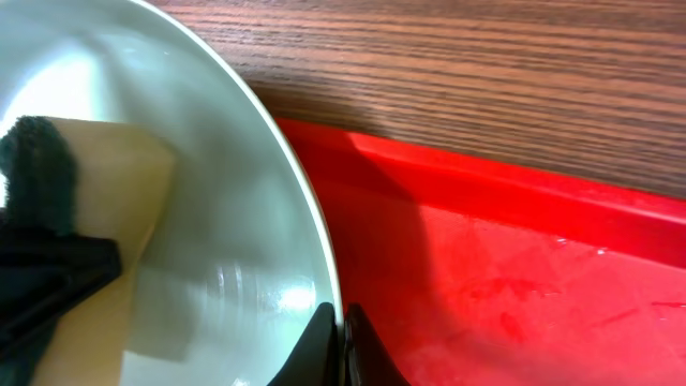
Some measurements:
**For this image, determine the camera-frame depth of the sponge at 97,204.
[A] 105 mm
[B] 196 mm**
A

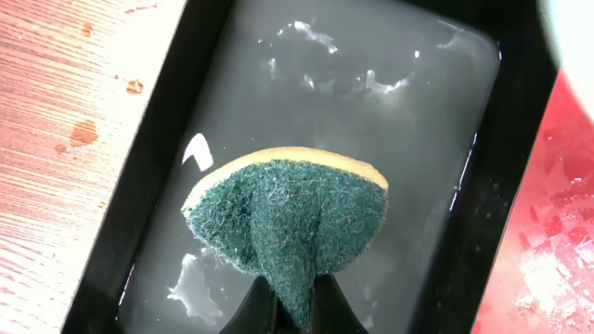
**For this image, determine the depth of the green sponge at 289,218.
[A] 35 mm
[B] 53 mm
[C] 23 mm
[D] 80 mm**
D

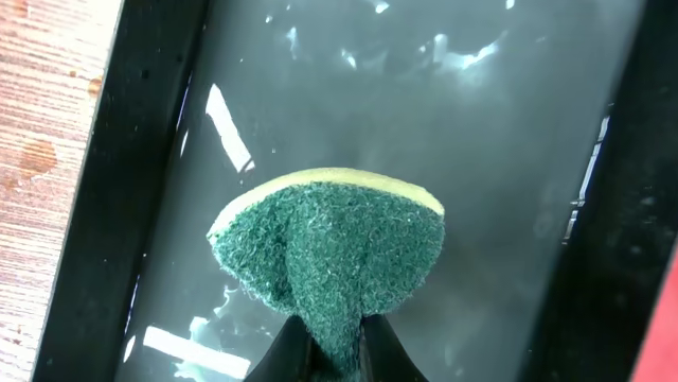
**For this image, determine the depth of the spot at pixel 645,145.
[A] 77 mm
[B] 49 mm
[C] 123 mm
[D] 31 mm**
C

